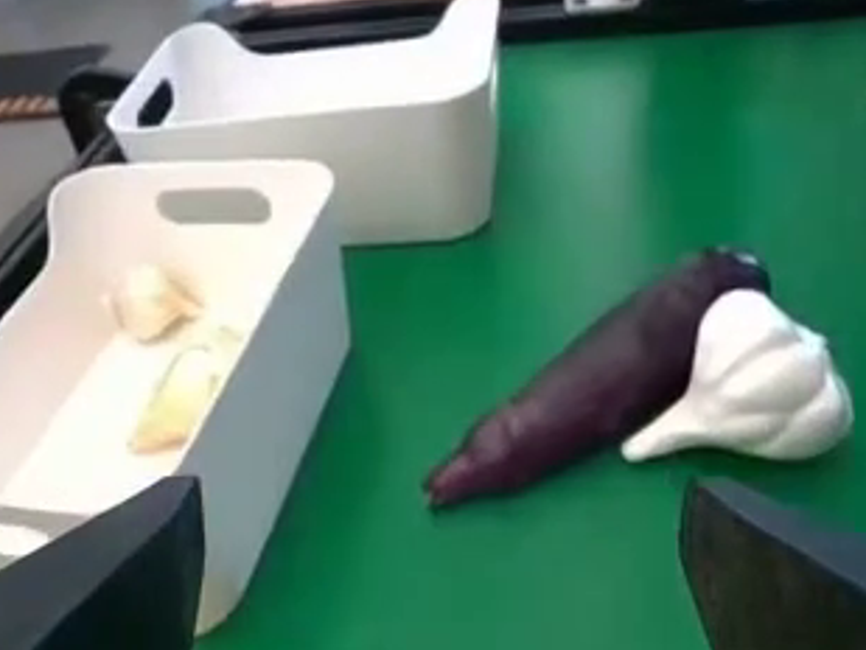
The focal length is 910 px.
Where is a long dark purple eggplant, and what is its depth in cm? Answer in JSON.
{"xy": [615, 379], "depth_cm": 33.9}
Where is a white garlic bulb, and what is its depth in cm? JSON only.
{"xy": [763, 407], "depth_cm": 30.4}
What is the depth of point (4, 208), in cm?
252.9
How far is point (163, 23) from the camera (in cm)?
334.4
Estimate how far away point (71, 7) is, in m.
3.70
